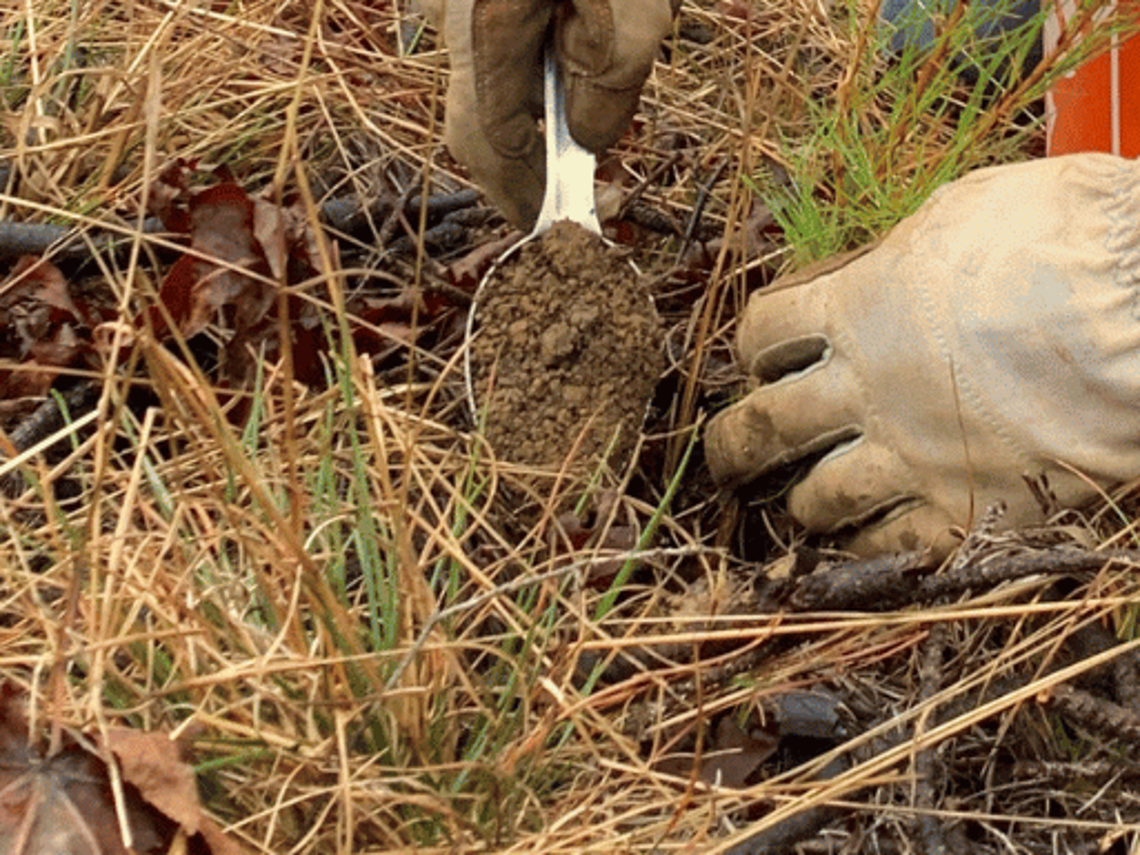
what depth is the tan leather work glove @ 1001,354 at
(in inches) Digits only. 37.6
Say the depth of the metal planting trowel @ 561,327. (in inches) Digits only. 38.6
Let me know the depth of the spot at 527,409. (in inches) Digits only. 38.6
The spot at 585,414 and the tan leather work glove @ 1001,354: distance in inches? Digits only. 5.5
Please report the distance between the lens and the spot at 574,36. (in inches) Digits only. 41.2
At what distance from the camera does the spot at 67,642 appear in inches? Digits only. 30.5
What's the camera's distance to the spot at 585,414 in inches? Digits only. 38.7
